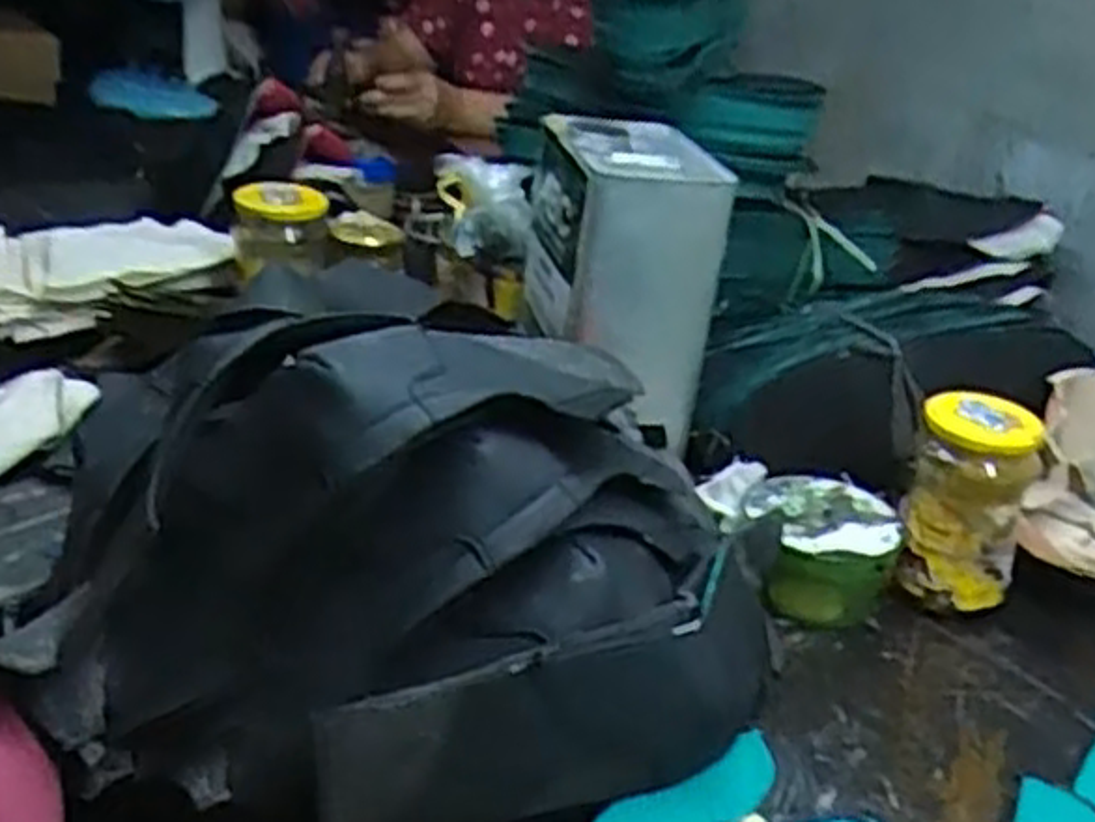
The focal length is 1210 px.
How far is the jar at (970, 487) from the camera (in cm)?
76.5
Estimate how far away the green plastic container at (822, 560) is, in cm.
79.2
